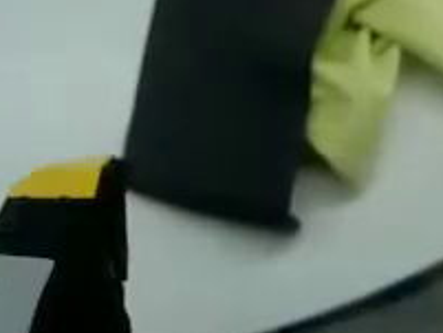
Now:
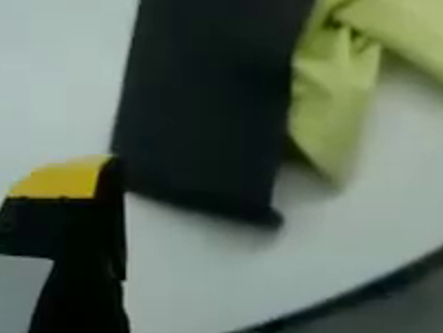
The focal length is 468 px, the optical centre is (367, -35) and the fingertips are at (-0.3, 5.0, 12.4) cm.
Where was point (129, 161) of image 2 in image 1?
[137, 163]
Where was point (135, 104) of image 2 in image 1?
[150, 106]
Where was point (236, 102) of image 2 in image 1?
[254, 104]
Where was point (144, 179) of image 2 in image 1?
[159, 183]
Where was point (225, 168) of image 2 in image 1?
[243, 172]
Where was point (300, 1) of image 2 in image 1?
[319, 1]
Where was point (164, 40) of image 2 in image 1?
[180, 41]
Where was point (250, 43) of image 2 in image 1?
[267, 40]
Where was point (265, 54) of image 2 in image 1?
[283, 52]
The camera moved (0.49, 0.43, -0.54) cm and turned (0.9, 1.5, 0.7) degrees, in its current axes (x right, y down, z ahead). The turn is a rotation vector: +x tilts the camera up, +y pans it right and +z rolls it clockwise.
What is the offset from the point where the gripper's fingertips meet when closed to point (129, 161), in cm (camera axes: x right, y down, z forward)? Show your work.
In image 1: (137, 163)
Lens distortion: large, but it mostly cancels out here
Without the rotation = (137, 163) rotated by (-0.9, -1.5, -0.7) degrees = (122, 177)
Parallax in y = 177 − 161 = 16 px
Pixels from centre = 177 − (-35) = 212 px
Depth = (focal length × move down − pixels from centre × move ahead) / parallax = (468 × 0.43 − 212 × (-0.54)) / 16 = (201.24 − (-114.48)) / 16 = 315.72 / 16 = 19.7 cm
Right of the camera ≈ -11.9 cm
Down from the camera ≈ 9.8 cm
Offset = (right, down, depth) − fingertips = (-11.9, 9.8, 19.7) − (-0.3, 5.0, 12.4) = (-11.6, 4.8, 7.3) cm
Is that point where the fingertips would close? no
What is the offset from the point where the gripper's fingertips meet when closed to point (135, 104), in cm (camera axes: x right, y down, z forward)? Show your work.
In image 1: (150, 106)
Lens distortion: too large to triangulate
Depth by eye ≈ 22.6 cm
Right of the camera ≈ -12.7 cm
Down from the camera ≈ 7.6 cm
Offset = (right, down, depth) − fingertips = (-12.7, 7.6, 22.6) − (-0.3, 5.0, 12.4) = (-12.4, 2.6, 10.2) cm
Is that point where the fingertips would close? no
